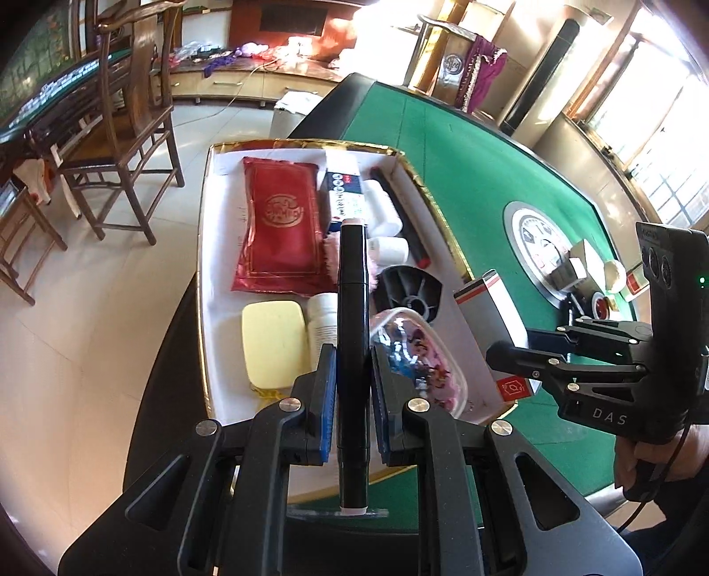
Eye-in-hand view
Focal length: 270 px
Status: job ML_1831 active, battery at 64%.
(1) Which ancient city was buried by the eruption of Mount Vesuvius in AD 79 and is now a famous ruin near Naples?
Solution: Pompeii was buried by that eruption.
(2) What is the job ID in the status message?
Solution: ML_1831
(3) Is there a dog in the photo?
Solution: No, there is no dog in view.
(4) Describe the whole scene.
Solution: A white box with a gold rim sits on a green-topped table, holding a red packet, white bottles, a yellow-lidded container and other small things. Black gripper jaws hold a dark upright object in front of it, and another black gripper is held by a hand at the right. Behind are wooden chairs, a pale tiled floor, a low cabinet and a bright window.
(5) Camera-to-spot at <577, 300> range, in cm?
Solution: 34.1
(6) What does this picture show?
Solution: A black gripper holds a slim dark object upright over a white box of assorted small items on a green-topped table.
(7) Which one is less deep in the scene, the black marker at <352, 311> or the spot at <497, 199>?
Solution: black marker at <352, 311>
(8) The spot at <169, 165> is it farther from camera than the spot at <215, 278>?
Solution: Yes.
